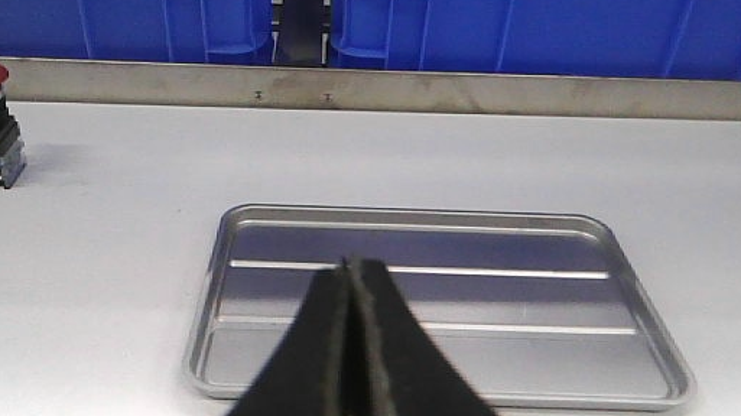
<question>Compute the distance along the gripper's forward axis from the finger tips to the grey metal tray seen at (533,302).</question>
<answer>232mm in the pointing direction.</answer>
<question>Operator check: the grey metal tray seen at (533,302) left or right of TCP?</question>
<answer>Looks like right.</answer>
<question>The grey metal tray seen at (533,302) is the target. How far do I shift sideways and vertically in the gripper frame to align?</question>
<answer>It's 101mm to the right and 156mm down.</answer>
